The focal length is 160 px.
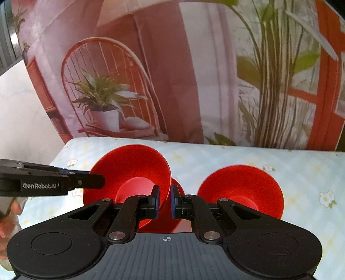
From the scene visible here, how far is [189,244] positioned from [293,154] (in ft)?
1.14

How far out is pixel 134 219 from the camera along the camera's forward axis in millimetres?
70

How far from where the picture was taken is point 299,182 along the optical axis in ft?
0.70

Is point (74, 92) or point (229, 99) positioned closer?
point (229, 99)

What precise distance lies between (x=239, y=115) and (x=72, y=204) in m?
0.43

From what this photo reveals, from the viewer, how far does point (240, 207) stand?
0.08 m

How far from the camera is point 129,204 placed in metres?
0.09

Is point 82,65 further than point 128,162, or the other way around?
point 82,65

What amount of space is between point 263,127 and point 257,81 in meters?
0.12

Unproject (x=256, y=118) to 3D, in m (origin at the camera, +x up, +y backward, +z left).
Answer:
(0.072, -0.326, -0.211)

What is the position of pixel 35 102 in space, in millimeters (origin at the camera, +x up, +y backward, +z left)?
(306, -754, 833)

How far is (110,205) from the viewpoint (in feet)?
0.27

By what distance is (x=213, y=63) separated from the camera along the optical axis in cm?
29.0

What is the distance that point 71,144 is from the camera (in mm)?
528

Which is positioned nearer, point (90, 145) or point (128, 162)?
point (128, 162)

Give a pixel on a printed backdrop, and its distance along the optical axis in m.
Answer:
(194, 75), 0.330 m

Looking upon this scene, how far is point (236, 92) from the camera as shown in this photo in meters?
0.31

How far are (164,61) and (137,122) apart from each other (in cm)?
22.2
